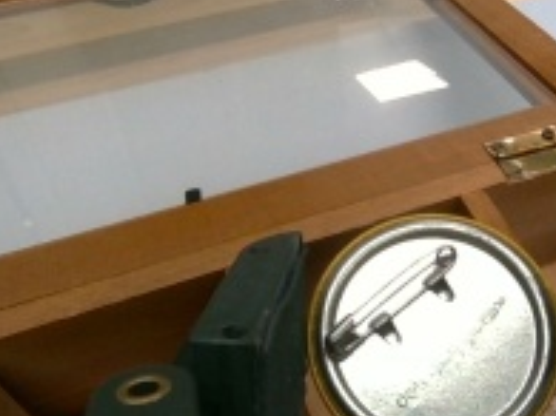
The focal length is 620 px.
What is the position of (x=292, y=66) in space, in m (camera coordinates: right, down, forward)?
(0.006, -0.055, 0.246)

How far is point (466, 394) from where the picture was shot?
0.09 meters

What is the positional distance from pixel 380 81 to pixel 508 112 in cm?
5.2

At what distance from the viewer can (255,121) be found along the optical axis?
23.0 cm

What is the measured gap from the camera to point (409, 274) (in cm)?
9.4

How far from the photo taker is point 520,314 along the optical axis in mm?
90

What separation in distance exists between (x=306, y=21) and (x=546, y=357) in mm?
204

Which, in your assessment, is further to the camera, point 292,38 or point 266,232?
point 292,38

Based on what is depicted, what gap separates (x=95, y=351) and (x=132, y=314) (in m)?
0.02

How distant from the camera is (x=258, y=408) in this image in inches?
2.75

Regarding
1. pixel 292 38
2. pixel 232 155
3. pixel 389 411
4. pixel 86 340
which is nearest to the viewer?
pixel 389 411

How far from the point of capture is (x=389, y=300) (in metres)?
0.09

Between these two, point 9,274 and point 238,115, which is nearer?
point 9,274

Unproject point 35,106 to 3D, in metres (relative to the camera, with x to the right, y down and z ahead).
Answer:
(-0.087, -0.036, 0.243)

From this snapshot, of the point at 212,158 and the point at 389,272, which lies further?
the point at 212,158

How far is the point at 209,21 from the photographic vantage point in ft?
0.88

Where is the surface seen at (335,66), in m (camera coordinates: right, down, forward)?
(0.023, -0.054, 0.242)

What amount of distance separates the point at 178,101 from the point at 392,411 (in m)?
0.18

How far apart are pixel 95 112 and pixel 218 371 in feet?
0.61

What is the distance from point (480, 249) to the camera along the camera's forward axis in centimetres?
9.4

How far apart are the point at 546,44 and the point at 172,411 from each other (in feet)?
0.64

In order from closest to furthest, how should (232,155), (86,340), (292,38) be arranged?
(86,340)
(232,155)
(292,38)

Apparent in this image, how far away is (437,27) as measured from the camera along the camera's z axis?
243 mm
